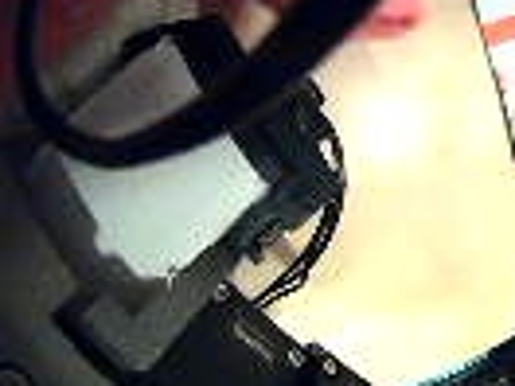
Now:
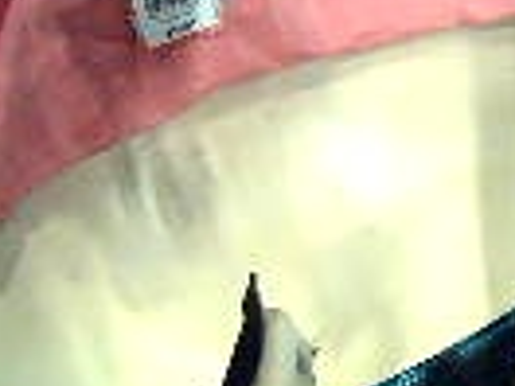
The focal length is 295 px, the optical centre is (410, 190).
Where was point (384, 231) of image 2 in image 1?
[470, 160]
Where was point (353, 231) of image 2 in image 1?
[424, 156]
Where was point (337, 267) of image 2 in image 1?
[398, 213]
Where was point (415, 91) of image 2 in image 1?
out of view
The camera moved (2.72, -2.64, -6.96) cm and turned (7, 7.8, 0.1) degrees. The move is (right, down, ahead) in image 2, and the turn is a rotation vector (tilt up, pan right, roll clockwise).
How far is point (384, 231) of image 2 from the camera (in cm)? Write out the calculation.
Same point in image 1: (470, 160)
Lens distortion: small
Without the rotation = (470, 160) rotated by (-7, -7.8, -0.1) degrees = (429, 196)
Parallax in x = 429 - 384 = 45 px
Pixels from centre = 429 - 410 = 19 px
Depth = (focal length · move right - pixels from centre · move ahead) / parallax = (295 · 2.72 - 19 · (-6.96)) / 45 = (802.4 - (-132.24)) / 45 = 934.64 / 45 = 20.8 cm
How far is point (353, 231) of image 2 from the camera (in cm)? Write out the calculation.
Same point in image 1: (424, 156)
Lens distortion: small
Without the rotation = (424, 156) rotated by (-7, -7.8, -0.1) degrees = (384, 192)
Parallax in y = 192 - 231 = -39 px
Pixels from centre = 192 - 190 = 2 px
Depth = (focal length · move down - pixels from centre · move ahead) / parallax = (295 · (-2.64) - 2 · (-6.96)) / (-39) = (-778.8 - (-13.92)) / (-39) = -764.88 / (-39) = 19.6 cm
